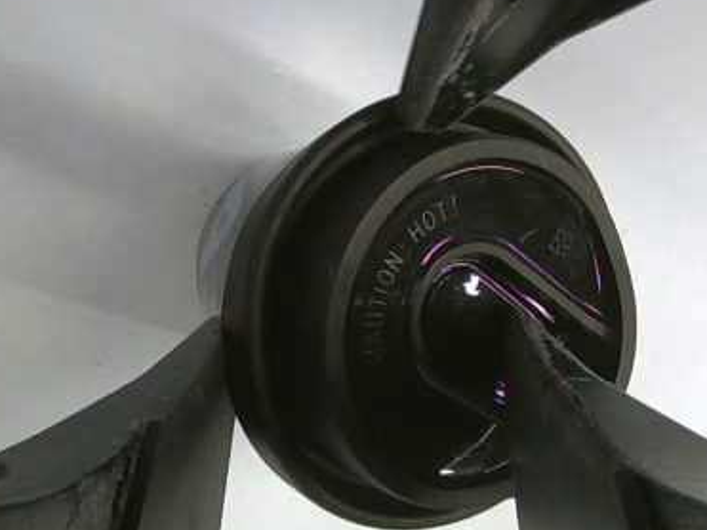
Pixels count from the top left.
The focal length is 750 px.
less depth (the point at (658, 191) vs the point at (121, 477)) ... The point at (121, 477)
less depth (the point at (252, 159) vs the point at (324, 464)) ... The point at (324, 464)
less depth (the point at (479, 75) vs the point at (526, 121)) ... The point at (479, 75)
